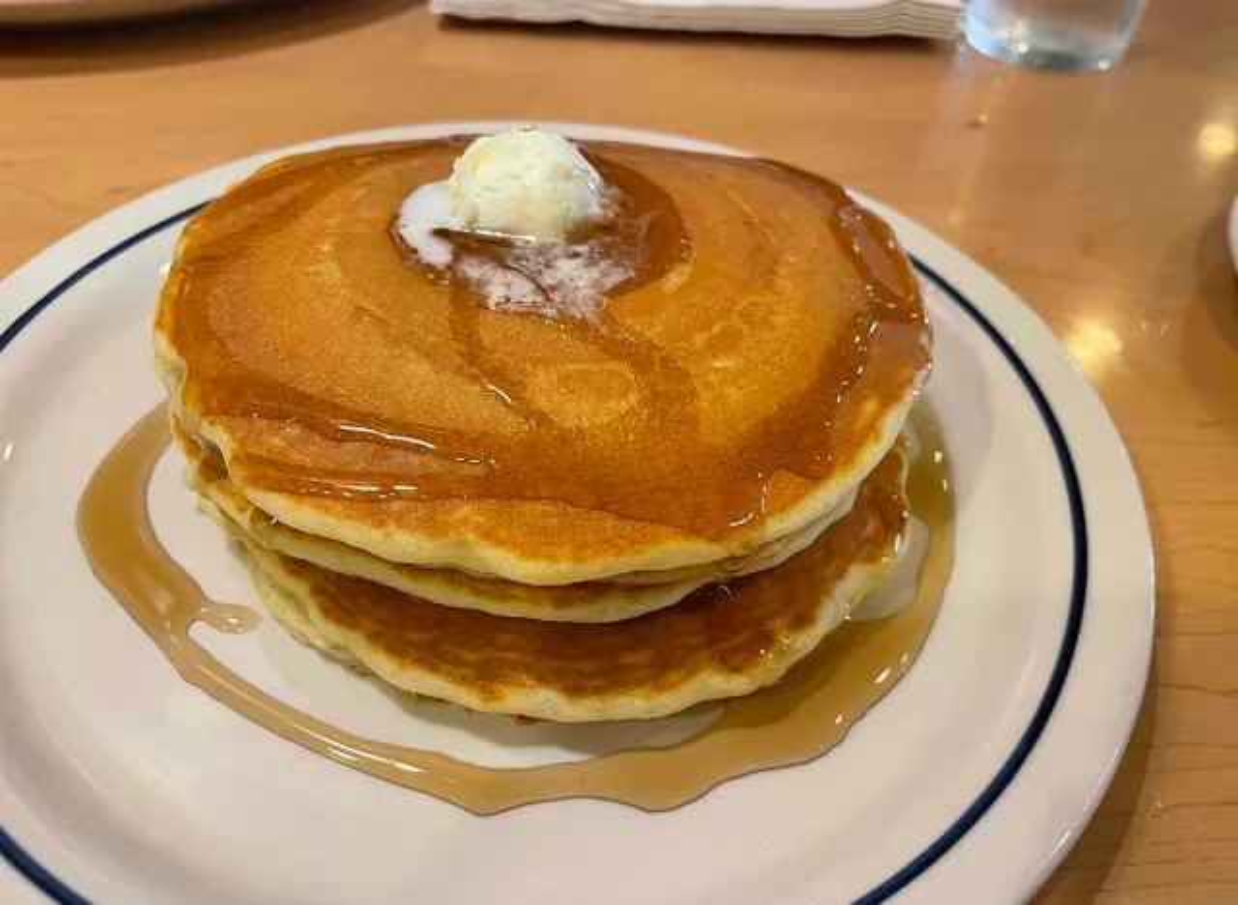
- the top pancake at (544, 395) maximum length: 135 millimeters
- depth of the pat of butter at (525, 186): 293 millimeters
- distance between the bottom pancake at (600, 652) and the pat of butter at (525, 186): 93 millimeters
